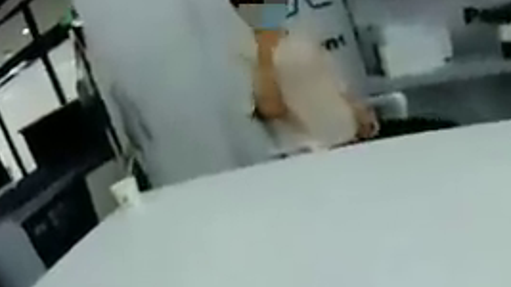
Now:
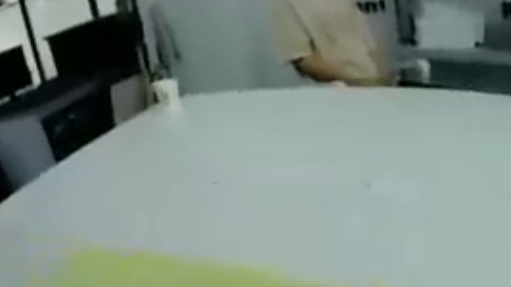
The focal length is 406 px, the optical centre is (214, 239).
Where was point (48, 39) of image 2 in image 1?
[22, 131]
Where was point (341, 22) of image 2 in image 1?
[305, 67]
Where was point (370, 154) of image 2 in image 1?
[350, 255]
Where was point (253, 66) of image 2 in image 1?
[225, 132]
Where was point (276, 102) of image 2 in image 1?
[243, 189]
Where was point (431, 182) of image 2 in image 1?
out of view
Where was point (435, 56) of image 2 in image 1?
[407, 84]
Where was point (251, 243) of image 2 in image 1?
out of view
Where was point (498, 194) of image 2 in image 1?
out of view
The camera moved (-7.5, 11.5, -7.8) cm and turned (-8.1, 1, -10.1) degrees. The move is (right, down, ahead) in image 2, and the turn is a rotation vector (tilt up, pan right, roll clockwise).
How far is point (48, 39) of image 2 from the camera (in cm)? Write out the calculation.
Same point in image 1: (22, 131)
Lens distortion: too large to triangulate
Depth by eye: about 342.0 cm
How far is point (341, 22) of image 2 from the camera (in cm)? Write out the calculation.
Same point in image 1: (305, 67)
Lens distortion: too large to triangulate
Depth by eye: about 149.4 cm
